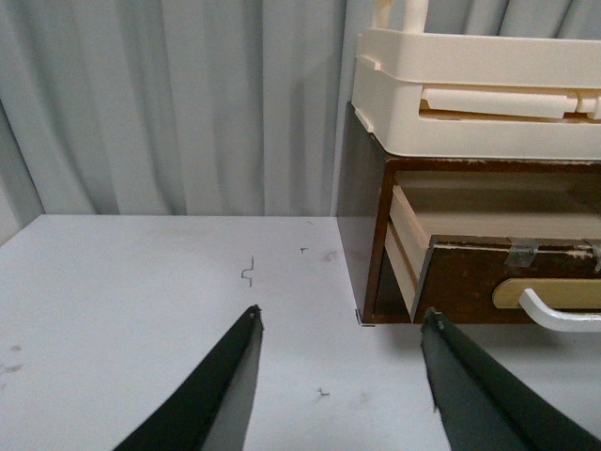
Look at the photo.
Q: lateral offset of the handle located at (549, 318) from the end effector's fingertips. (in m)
Right 0.161 metres.
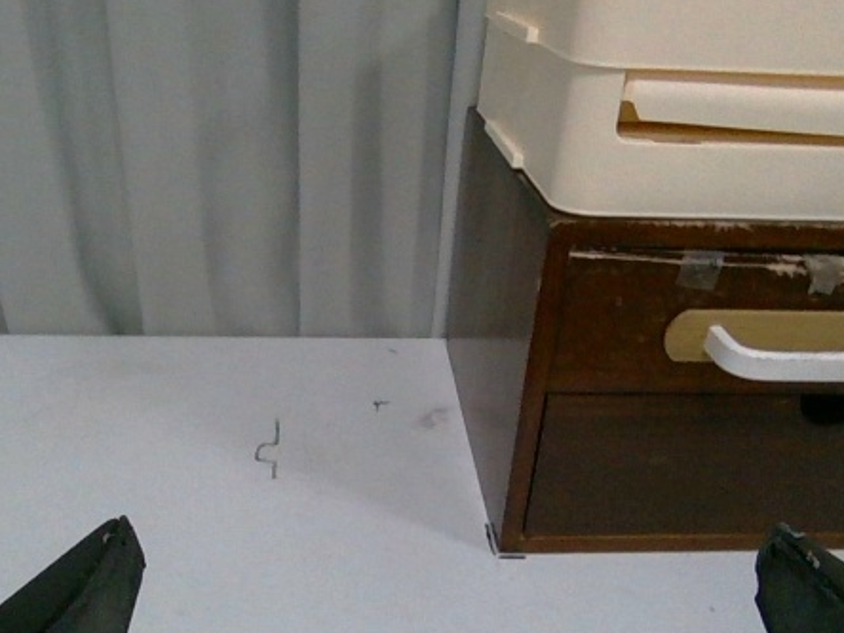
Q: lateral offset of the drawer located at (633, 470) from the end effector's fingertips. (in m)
Right 0.145 metres.
